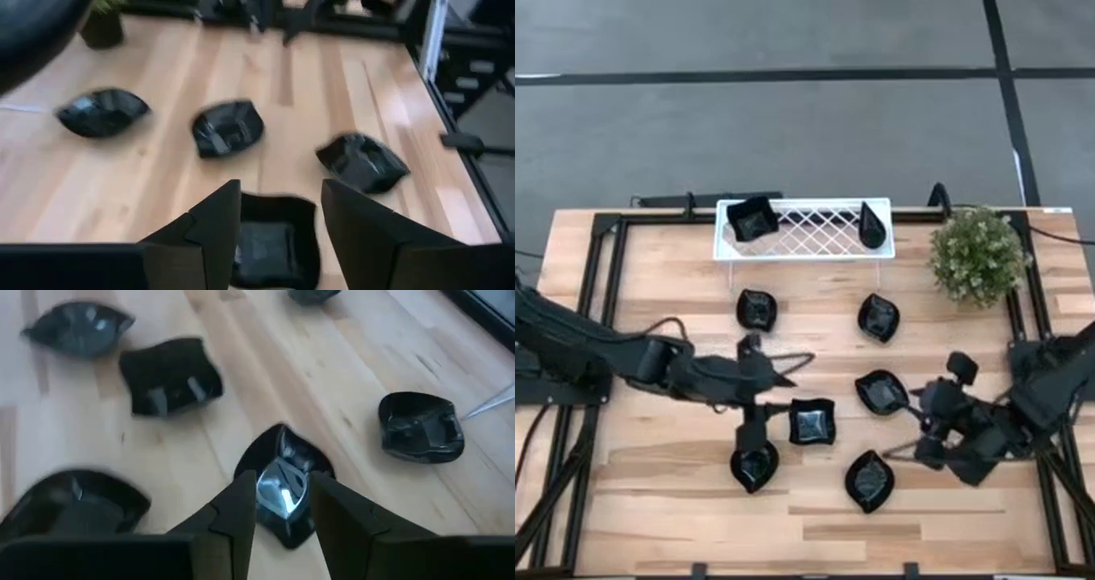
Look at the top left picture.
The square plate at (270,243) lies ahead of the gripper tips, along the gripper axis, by 0.121 m.
